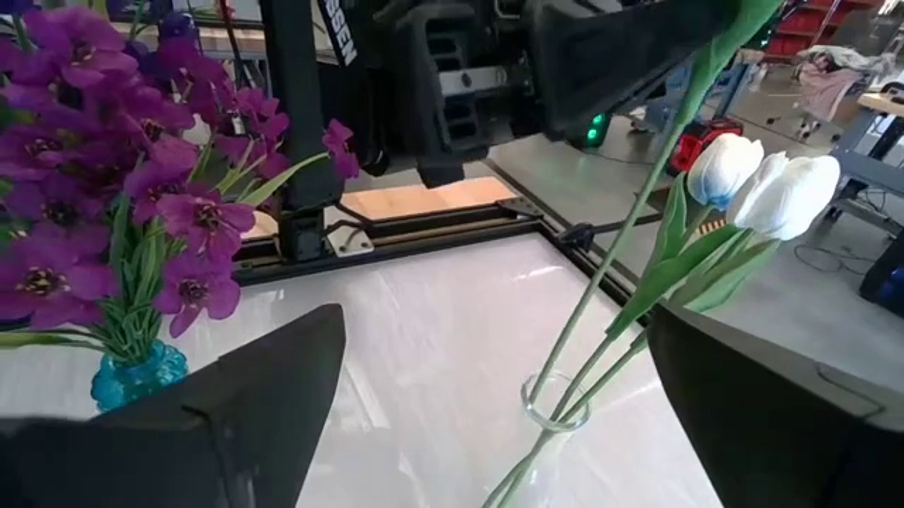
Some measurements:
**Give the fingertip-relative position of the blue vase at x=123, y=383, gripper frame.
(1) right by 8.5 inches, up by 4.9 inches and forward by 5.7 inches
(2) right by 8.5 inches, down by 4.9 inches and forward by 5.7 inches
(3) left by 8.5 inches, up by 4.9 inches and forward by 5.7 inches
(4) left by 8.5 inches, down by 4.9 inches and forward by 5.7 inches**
(4)

